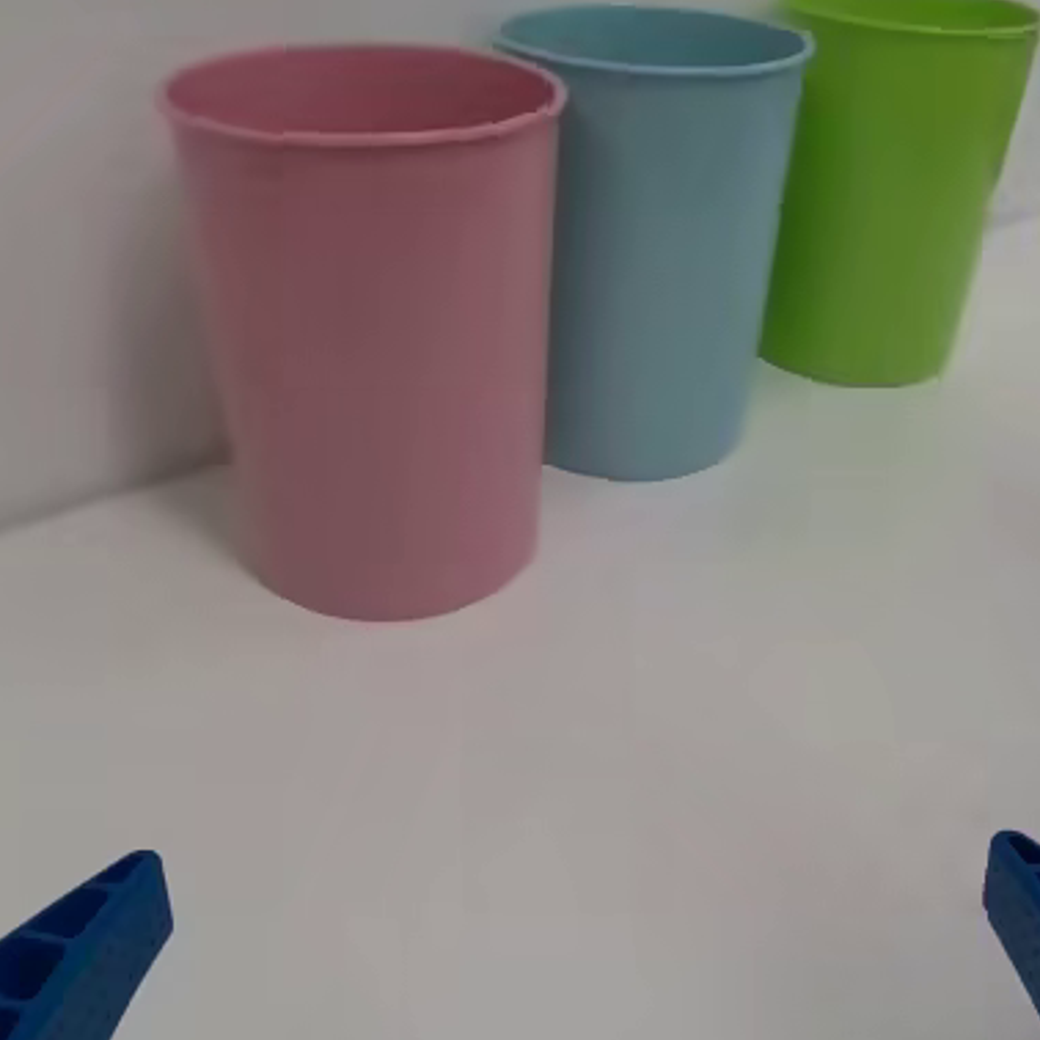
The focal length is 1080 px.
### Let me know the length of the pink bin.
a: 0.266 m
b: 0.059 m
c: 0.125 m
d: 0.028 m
a

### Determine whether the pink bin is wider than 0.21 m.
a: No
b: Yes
a

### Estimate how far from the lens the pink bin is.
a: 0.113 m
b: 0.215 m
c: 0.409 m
c

